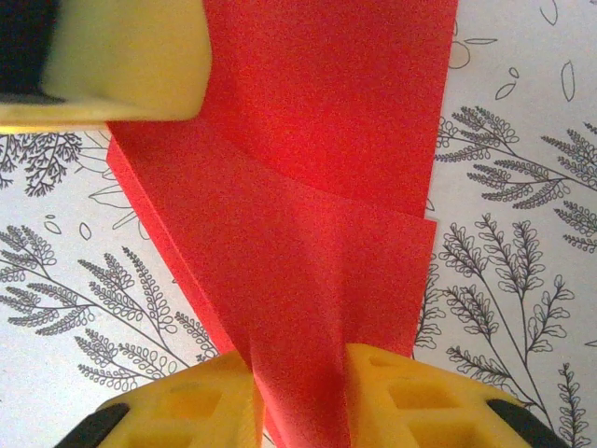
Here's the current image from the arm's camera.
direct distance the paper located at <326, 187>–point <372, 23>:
5.1 centimeters
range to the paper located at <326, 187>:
10.4 centimeters
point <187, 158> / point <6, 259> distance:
6.8 centimeters
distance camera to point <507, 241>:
10.4 centimeters
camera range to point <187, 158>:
9.2 centimeters
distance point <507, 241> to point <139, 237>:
10.8 centimeters
